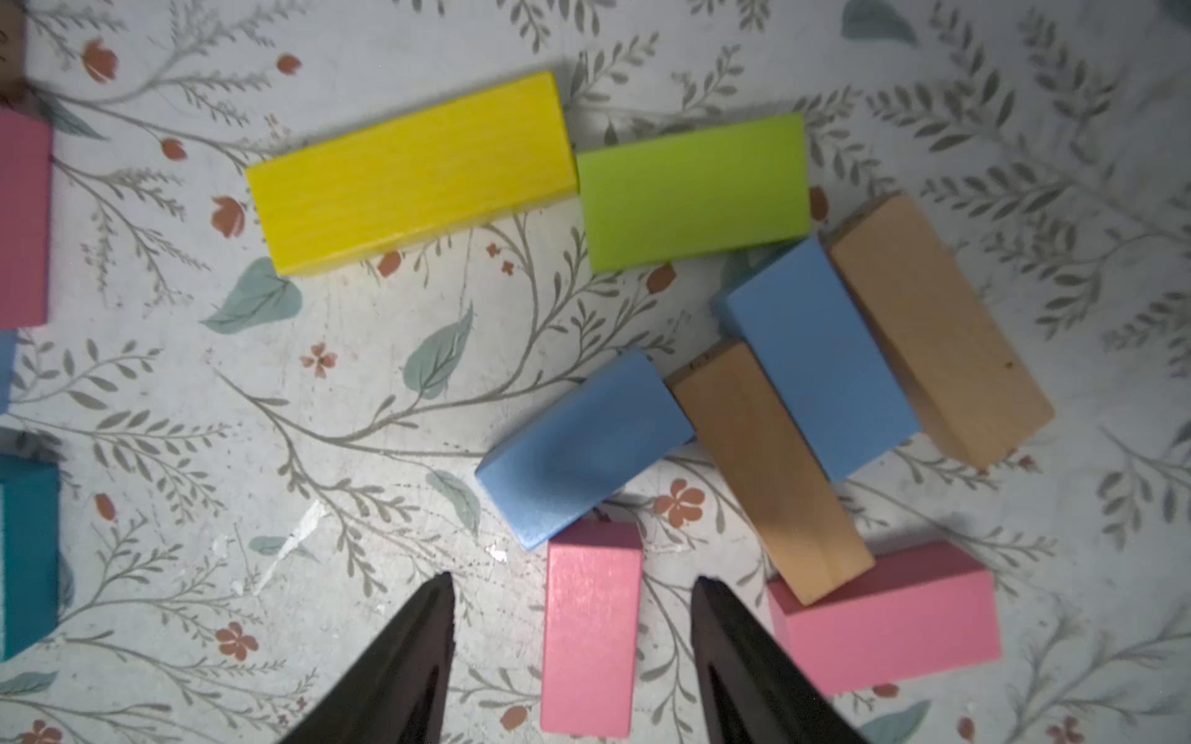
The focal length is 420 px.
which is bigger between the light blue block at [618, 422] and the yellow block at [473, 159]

The yellow block.

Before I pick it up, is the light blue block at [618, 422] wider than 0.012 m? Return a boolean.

True

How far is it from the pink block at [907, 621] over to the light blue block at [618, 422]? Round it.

0.10 m.

